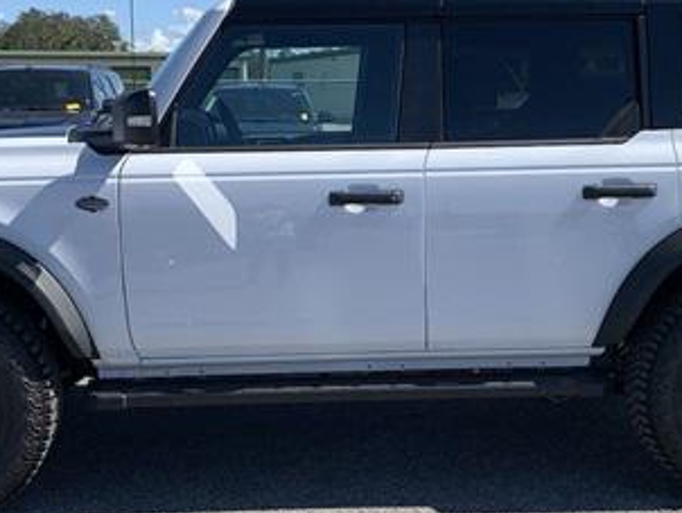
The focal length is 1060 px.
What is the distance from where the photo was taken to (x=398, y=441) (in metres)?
4.74

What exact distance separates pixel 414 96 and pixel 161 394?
1.44m

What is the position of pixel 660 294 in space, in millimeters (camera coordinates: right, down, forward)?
(1213, 146, 4025)

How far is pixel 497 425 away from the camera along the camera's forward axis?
4.96m

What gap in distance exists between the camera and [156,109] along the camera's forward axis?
3881 mm

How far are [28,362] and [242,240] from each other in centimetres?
89

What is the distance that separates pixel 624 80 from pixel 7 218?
231 cm

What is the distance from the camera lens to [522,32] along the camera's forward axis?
3978 millimetres

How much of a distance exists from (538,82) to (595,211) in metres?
0.53

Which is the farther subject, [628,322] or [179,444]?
[179,444]

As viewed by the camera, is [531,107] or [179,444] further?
[179,444]

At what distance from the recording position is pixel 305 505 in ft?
13.3

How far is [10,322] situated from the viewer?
387cm

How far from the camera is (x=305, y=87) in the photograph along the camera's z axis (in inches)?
159

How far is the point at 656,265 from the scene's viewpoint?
385cm

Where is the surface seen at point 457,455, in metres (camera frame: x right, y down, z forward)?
(0.50, 0.86, 4.57)

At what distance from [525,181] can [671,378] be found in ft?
3.03

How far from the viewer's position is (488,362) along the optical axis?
13.3ft

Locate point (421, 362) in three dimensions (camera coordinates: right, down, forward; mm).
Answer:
(304, 402, 4026)

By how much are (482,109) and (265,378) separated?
1292 mm
